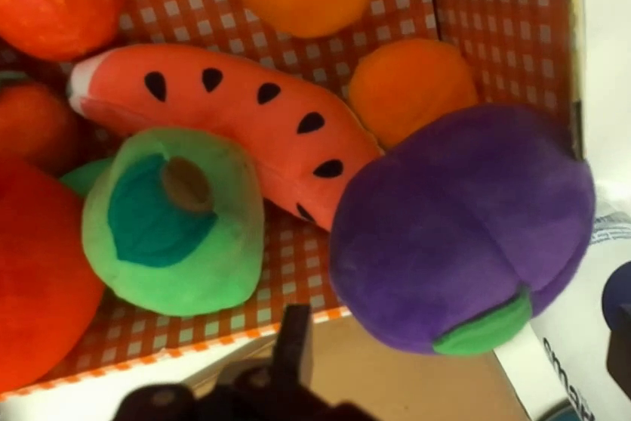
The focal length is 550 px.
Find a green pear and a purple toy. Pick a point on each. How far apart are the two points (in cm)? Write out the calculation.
Green pear: pixel (173, 221), depth: about 15.7 cm
Purple toy: pixel (456, 221), depth: about 14.4 cm
Difference across the image: about 7.8 cm
Depth difference = 15.7 - 14.4 = 1.3 cm
Straight-line distance = sqrt(difference across the image^2 + depth difference^2) = sqrt(7.8^2 + 1.3^2) = 7.9 cm
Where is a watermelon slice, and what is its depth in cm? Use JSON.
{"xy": [229, 103], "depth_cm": 21.3}
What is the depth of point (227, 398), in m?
0.115
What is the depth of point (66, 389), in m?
0.347
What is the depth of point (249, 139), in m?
0.213
